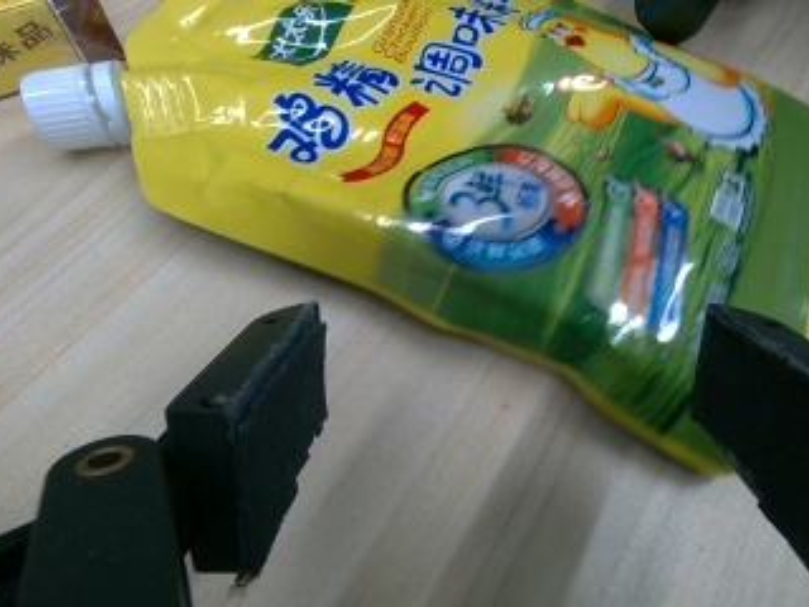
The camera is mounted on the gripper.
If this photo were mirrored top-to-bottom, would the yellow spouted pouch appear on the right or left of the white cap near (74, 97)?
Right.
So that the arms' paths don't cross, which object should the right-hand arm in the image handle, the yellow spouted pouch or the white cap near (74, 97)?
The yellow spouted pouch.
